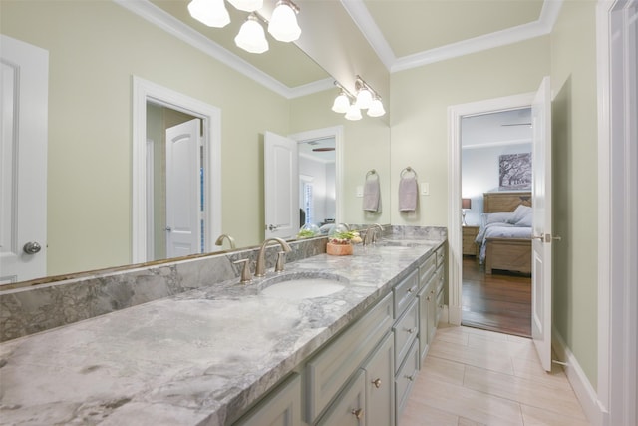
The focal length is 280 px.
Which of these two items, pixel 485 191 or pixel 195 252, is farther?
pixel 485 191

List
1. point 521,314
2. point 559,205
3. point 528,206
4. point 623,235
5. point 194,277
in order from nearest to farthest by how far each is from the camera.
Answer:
point 194,277 → point 623,235 → point 559,205 → point 521,314 → point 528,206

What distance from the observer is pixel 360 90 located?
2.18 meters

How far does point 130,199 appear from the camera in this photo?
2.60 ft

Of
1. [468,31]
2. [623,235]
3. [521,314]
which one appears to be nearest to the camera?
[623,235]

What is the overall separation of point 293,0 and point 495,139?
584 cm

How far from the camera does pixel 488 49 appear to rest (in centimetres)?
249

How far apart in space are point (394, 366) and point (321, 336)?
74 cm

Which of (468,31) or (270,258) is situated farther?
(468,31)

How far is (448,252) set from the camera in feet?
8.73

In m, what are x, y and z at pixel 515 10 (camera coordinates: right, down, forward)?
(1.48, -1.52, 2.12)

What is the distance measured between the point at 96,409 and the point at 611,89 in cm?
199

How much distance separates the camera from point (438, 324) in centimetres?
260

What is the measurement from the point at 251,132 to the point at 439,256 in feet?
6.11

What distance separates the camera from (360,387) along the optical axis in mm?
872

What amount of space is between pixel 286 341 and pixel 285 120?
1129 millimetres

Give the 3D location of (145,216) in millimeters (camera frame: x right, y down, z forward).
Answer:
(-516, 12, 837)

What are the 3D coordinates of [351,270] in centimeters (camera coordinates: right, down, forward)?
(15, 27, 131)

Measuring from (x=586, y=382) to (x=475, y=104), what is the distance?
84.8 inches

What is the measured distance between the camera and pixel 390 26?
2297 millimetres

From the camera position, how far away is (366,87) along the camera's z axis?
2.20 meters

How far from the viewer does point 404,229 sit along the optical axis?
9.33 ft

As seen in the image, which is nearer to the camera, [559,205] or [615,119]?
[615,119]
